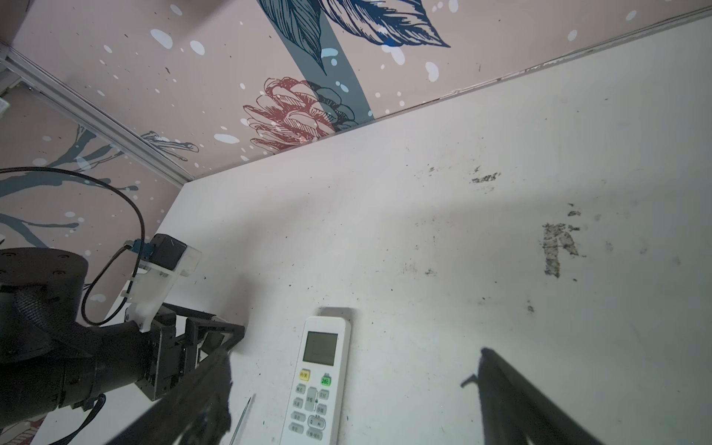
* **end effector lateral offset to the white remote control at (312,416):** Left 4 centimeters
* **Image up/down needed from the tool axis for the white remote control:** Down
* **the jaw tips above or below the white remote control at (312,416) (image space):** Above
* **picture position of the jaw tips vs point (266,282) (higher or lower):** Lower
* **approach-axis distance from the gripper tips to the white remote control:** 6 centimeters
